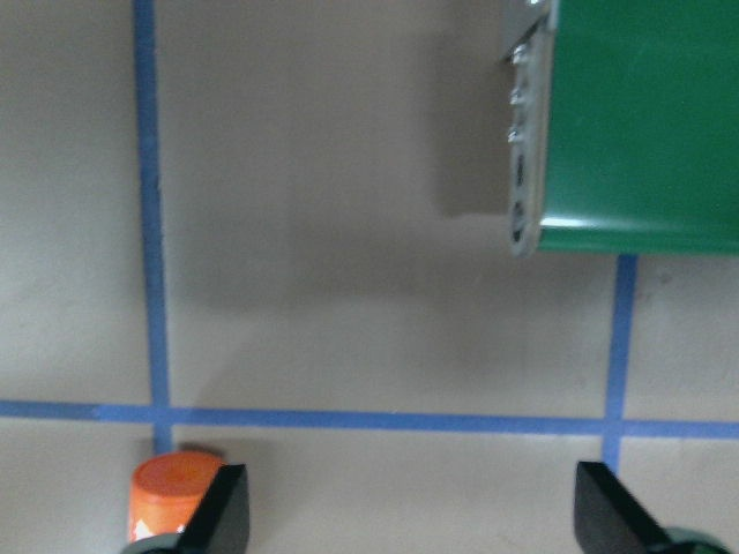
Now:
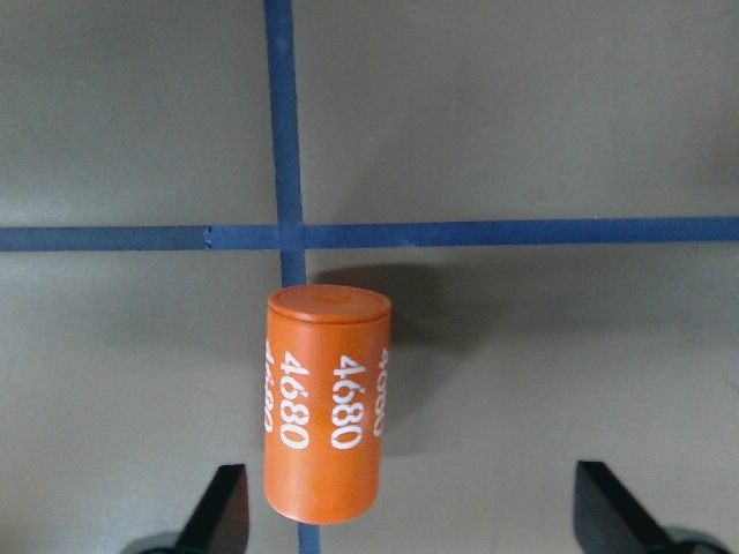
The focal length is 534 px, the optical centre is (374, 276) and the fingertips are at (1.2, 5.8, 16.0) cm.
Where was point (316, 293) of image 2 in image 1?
[173, 466]
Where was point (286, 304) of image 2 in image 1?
[144, 481]
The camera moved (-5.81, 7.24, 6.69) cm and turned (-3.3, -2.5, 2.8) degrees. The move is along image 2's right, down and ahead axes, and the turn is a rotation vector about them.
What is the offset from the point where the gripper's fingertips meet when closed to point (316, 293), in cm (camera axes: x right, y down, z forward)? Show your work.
Same point in image 1: (173, 466)
Lens distortion: small
Without the rotation = (173, 466) rotated by (3.3, 2.5, -2.8) degrees = (211, 438)
Parallax in y = 438 - 293 = 145 px
Pixels from centre = 438 - 276 = 162 px
Depth = (focal length * move down - pixels from centre * move ahead) / parallax = (534 * 7.24 - 162 * 6.69) / 145 = (3866.16 - 1083.78) / 145 = 2782.38 / 145 = 19.2 cm
Right of the camera = (x - centre x) * depth / focal length = (316 - 374) * 19.2 / 534 = -2.1 cm
Down from the camera = (y - centre y) * depth / focal length = (293 - 276) * 19.2 / 534 = 0.6 cm
Offset = (right, down, depth) - fingertips = (-2.1, 0.6, 19.2) - (1.2, 5.8, 16.0) = (-3.3, -5.2, 3.2) cm
Between the fingers? no
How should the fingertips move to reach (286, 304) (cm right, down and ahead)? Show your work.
Same point in image 1: (144, 481)
Lens distortion: small
Without the rotation = (144, 481) rotated by (3.3, 2.5, -2.8) degrees = (185, 453)
Parallax in y = 453 - 304 = 149 px
Pixels from centre = 453 - 276 = 177 px
Depth = (focal length * move down - pixels from centre * move ahead) / parallax = (534 * 7.24 - 177 * 6.69) / 149 = (3866.16 - 1184.13) / 149 = 2682.03 / 149 = 18.0 cm
Right of the camera = (x - centre x) * depth / focal length = (286 - 374) * 18.0 / 534 = -3.0 cm
Down from the camera = (y - centre y) * depth / focal length = (304 - 276) * 18.0 / 534 = 0.9 cm
Offset = (right, down, depth) - fingertips = (-3.0, 0.9, 18.0) - (1.2, 5.8, 16.0) = (-4.2, -4.9, 2.0) cm
Between the fingers? no
